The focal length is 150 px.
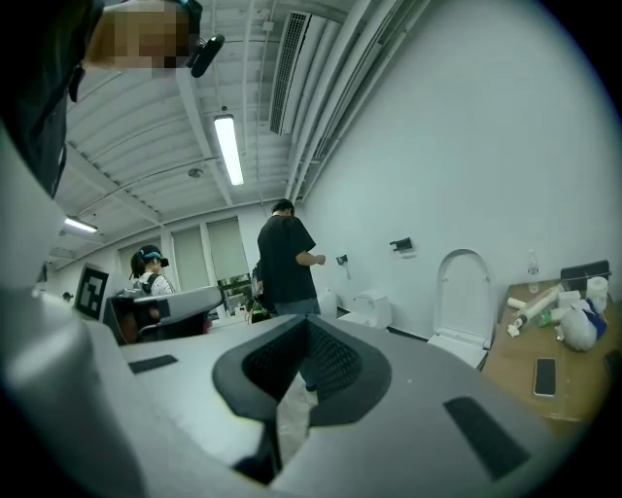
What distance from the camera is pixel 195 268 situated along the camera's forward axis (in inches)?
114.19

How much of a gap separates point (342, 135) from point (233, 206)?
2.63 meters

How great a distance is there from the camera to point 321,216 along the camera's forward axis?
9.441 feet

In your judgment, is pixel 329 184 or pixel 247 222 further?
pixel 247 222

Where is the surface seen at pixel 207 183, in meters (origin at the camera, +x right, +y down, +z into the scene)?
(-1.857, -1.130, 2.317)

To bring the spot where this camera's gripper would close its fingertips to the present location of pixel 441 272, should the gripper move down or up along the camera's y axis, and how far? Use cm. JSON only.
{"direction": "down", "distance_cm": 13.0}

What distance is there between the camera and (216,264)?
301.4 cm

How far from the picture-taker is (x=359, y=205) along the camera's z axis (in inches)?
68.96

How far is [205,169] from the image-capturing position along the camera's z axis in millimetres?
1990

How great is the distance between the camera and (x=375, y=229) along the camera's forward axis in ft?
5.15

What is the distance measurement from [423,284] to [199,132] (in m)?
2.75

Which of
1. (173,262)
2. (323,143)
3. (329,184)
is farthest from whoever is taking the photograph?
(173,262)

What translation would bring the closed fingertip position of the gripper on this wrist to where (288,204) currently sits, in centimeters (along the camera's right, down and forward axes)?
(-16.5, -41.0, 119.6)

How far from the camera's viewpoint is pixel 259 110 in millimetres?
1353

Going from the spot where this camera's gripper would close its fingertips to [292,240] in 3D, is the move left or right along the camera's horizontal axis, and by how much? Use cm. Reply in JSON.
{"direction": "left", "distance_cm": 9.9}

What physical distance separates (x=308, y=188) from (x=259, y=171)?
1068 millimetres

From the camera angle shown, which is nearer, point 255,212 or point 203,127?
point 203,127

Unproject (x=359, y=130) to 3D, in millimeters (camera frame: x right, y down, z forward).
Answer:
(595, -1292, 1380)

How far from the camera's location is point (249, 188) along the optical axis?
292.9cm

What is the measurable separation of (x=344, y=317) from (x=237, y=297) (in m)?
2.52

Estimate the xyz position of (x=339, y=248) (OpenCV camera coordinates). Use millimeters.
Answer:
(550, 78, 2437)

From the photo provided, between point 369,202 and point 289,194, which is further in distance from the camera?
point 289,194

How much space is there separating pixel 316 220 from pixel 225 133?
229.8 cm

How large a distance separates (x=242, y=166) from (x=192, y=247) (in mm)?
2242

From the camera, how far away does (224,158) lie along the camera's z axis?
1.54m

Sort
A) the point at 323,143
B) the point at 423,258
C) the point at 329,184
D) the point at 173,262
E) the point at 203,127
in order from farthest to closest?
the point at 173,262
the point at 329,184
the point at 323,143
the point at 203,127
the point at 423,258

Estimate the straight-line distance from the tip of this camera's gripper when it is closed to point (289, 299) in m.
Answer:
0.94
